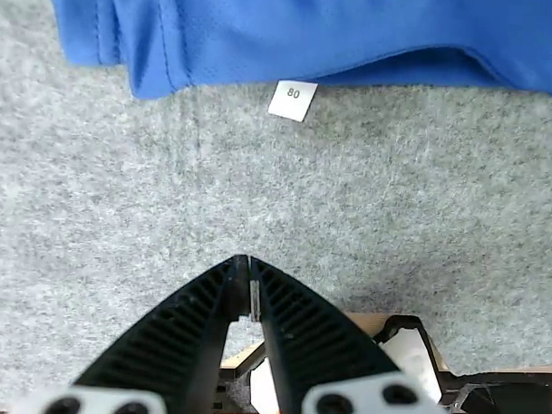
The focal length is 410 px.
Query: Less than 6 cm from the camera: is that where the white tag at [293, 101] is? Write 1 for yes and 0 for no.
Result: 0
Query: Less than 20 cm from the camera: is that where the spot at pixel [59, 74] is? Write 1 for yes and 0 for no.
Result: 1
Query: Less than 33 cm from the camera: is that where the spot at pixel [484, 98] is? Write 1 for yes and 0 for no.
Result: 1
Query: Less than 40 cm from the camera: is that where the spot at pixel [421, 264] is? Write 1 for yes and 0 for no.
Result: 1
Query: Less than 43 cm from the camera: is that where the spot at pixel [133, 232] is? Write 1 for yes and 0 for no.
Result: 1
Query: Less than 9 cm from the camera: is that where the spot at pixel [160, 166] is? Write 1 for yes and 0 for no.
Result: 0
